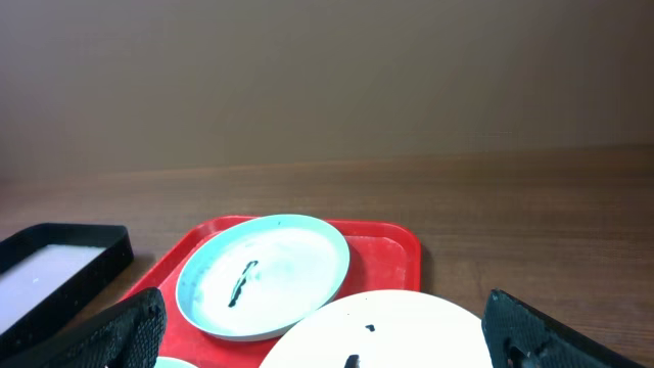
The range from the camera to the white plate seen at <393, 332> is 272 millimeters.
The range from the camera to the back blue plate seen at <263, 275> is 373 millimeters.
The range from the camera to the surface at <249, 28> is 545 millimeters.
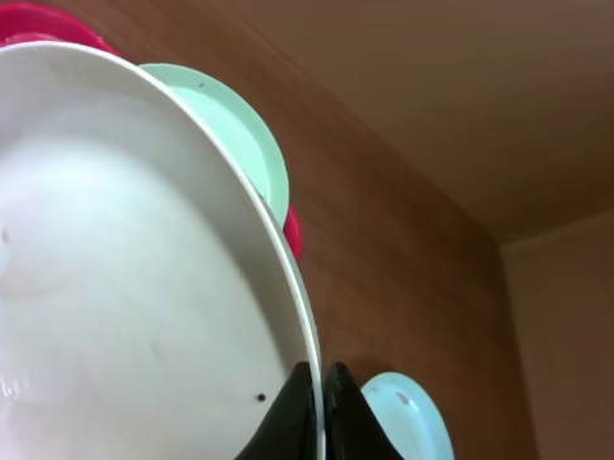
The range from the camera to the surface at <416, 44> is 533 millimeters.
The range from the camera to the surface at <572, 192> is 713 millimeters.
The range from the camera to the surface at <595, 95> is 559 millimeters.
